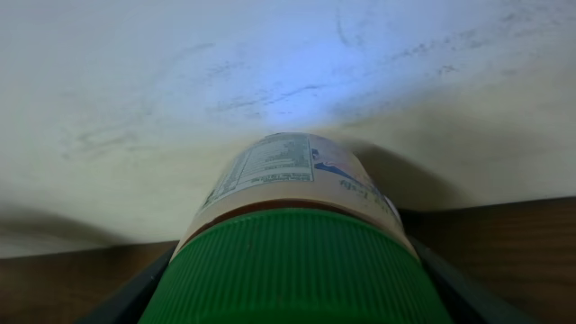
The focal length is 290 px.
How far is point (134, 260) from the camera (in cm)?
33.4
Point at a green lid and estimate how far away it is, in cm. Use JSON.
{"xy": [292, 265], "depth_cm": 5.1}
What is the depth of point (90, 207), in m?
0.294
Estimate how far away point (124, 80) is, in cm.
17.2
